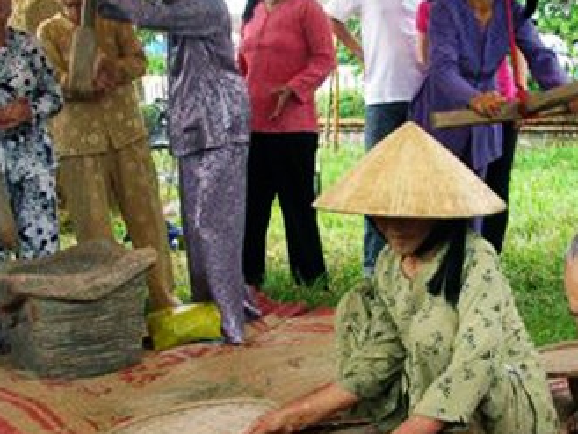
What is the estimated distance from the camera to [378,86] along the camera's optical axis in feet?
18.3

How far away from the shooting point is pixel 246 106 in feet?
16.0

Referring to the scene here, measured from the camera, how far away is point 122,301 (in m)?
4.48

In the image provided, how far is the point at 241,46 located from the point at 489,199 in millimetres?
3064

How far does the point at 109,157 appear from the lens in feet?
16.9

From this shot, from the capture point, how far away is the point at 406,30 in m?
5.52

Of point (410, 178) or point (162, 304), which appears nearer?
point (410, 178)

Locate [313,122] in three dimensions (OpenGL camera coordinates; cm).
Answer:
(13, 48, -555)

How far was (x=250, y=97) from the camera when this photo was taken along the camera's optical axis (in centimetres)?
538

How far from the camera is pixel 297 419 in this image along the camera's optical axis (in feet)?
9.92

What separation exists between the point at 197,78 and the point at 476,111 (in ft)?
6.68

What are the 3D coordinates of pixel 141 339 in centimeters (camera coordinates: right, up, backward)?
(-63, -53, -462)

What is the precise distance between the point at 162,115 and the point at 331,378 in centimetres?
460

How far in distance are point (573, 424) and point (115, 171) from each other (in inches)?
135

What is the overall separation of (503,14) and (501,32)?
0.07 m

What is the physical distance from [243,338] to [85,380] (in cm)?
76

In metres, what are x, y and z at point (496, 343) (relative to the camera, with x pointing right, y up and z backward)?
(0.52, -0.32, -2.68)

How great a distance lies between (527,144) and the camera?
12.5 meters

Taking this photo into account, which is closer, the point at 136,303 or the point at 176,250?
the point at 136,303

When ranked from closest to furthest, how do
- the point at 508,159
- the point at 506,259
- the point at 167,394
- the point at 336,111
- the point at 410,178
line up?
the point at 410,178
the point at 167,394
the point at 508,159
the point at 506,259
the point at 336,111

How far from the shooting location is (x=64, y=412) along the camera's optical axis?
3999mm

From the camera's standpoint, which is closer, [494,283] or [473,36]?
[494,283]

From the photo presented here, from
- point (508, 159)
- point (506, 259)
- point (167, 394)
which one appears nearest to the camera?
point (167, 394)
